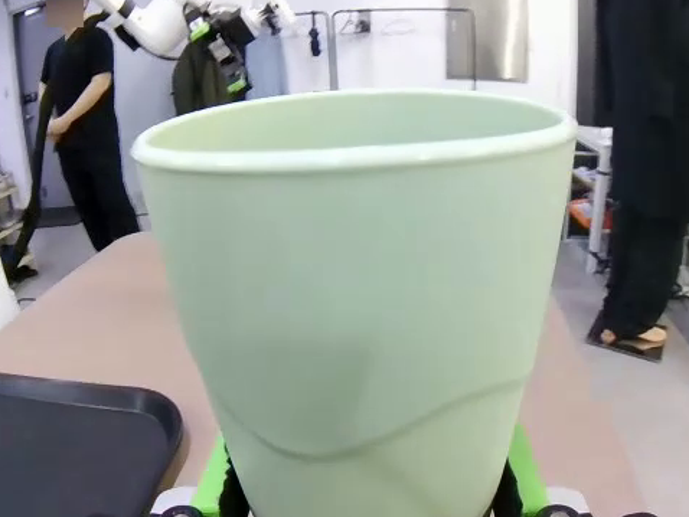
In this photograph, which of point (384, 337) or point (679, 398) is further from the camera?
point (679, 398)

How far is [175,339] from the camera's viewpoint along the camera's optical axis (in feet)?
1.510

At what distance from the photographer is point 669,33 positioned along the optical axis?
140.7 centimetres

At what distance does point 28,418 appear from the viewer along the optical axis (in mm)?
341

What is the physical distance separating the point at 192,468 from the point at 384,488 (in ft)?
0.846

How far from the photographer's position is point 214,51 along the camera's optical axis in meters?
0.708

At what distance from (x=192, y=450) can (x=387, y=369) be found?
292 millimetres

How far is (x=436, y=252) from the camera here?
63 millimetres

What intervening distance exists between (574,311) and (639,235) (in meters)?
0.620

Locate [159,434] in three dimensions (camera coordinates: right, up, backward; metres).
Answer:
(-0.128, -0.119, -0.331)

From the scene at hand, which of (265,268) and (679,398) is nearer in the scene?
(265,268)

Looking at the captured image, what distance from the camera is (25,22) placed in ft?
13.330

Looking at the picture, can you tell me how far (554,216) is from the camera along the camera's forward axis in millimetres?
73

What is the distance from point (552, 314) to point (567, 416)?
156mm

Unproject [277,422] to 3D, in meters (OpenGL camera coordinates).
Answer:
(-0.011, -0.026, -0.080)

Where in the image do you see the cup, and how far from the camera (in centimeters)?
[366, 316], 6.6 centimeters

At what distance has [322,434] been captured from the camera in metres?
0.078

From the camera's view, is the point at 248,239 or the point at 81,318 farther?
the point at 81,318
